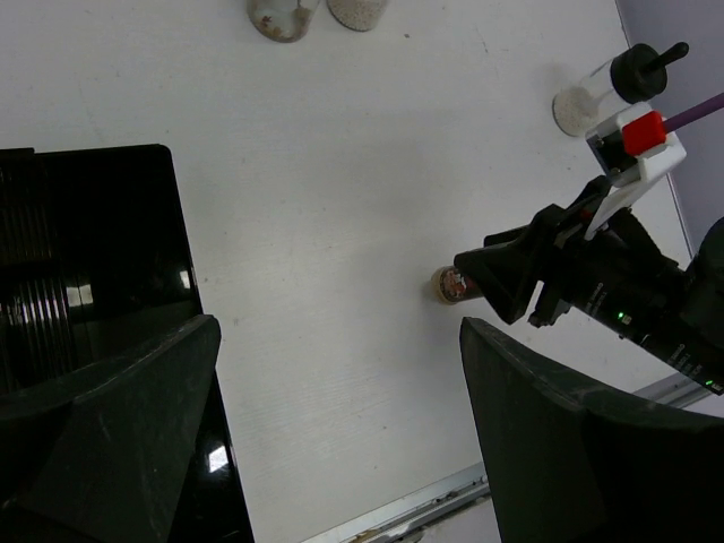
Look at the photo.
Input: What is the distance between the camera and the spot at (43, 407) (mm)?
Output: The spot at (43, 407) sits about 72 millimeters away.
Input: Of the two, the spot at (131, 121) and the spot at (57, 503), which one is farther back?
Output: It's the spot at (131, 121).
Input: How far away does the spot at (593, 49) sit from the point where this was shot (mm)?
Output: 629 millimeters from the camera.
